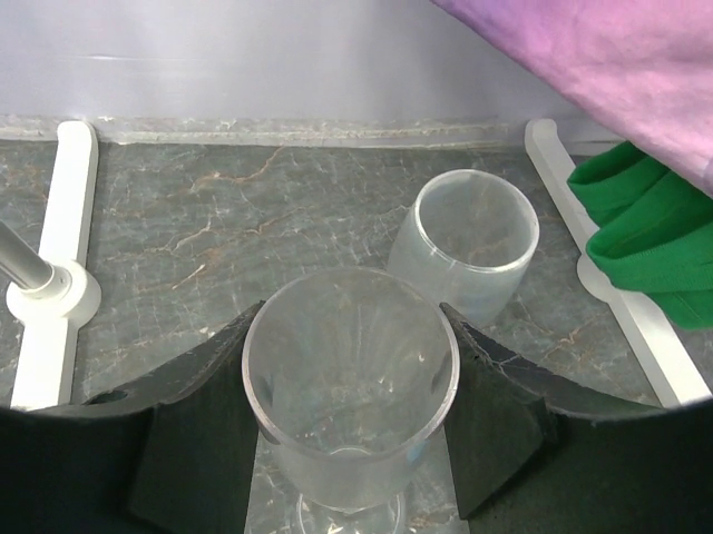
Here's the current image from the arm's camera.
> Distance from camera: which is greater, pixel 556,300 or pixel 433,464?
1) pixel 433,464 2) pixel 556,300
2) pixel 556,300
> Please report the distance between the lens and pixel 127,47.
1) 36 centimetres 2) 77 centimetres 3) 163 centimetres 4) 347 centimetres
1) 36 centimetres
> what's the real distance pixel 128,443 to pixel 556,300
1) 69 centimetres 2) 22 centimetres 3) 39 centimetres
3) 39 centimetres
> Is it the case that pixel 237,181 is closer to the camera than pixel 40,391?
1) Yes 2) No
2) No
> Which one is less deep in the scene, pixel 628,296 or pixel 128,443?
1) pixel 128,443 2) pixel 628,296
1) pixel 128,443
